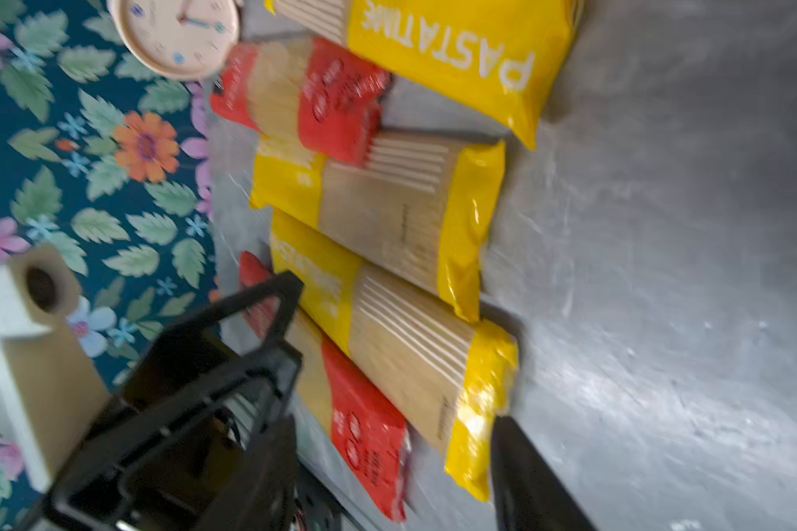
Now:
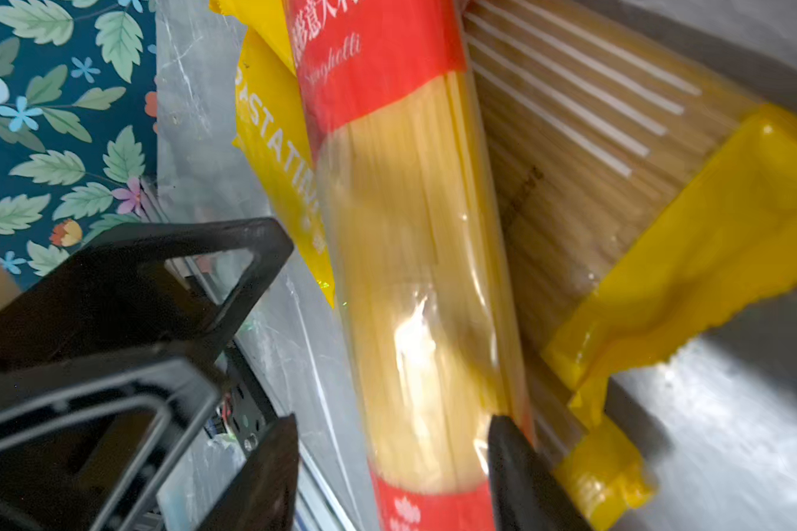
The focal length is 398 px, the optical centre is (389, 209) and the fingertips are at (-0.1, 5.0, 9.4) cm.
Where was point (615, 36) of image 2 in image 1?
[420, 141]
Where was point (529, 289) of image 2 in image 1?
[422, 261]
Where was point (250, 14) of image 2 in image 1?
[274, 202]
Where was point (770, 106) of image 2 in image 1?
[470, 144]
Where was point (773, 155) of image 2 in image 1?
[472, 160]
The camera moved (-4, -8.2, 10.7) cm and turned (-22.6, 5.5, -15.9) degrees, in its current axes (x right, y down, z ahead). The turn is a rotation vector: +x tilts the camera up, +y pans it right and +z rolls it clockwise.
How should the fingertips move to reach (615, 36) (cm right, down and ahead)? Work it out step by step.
In image 1: (420, 141)
Lens distortion: small
Without the rotation = (420, 141) rotated by (22.6, -5.5, 15.9) degrees = (428, -31)
Disparity in x = 428 - 615 = -187 px
Pixels from centre = 428 - 389 = 39 px
Depth = (focal length * move right - pixels from centre * move ahead) / disparity = (398 * (-4) - 39 * 10.7) / (-187) = (-1592 - 417.3) / (-187) = -2009.3 / (-187) = 10.7 cm
Right of the camera ~ 6.1 cm
Down from the camera ~ -4.4 cm
Offset = (right, down, depth) - fingertips = (6.1, -4.4, 10.7) - (-0.1, 5.0, 9.4) = (6.2, -9.4, 1.3) cm
If I closed now, would that point be between the fingertips? no
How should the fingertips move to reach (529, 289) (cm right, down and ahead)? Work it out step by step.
In image 1: (422, 261)
Lens distortion: small
Without the rotation = (422, 261) rotated by (22.6, -5.5, 15.9) degrees = (390, 105)
Disparity in y = 105 - 289 = -184 px
Pixels from centre = 105 - 209 = -104 px
Depth = (focal length * move down - pixels from centre * move ahead) / disparity = (398 * (-8.2) - (-104) * 10.7) / (-184) = (-3263.6 - (-1112.8)) / (-184) = -2150.8 / (-184) = 11.7 cm
Right of the camera ~ 4.1 cm
Down from the camera ~ 2.2 cm
Offset = (right, down, depth) - fingertips = (4.1, 2.2, 11.7) - (-0.1, 5.0, 9.4) = (4.2, -2.8, 2.3) cm
If I closed now, would that point be between the fingertips? no
